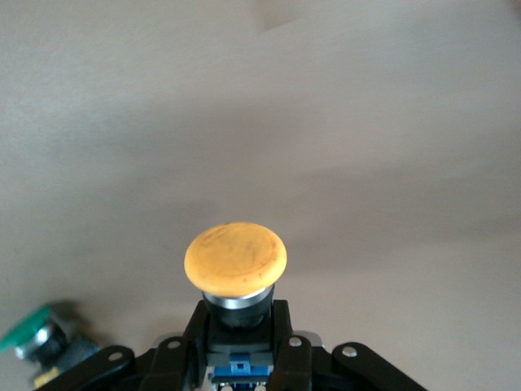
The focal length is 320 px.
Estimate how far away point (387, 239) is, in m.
0.217
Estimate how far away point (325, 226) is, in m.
0.215
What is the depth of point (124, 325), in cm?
25.9
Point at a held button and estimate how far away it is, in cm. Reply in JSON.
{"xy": [234, 260], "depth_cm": 11.4}
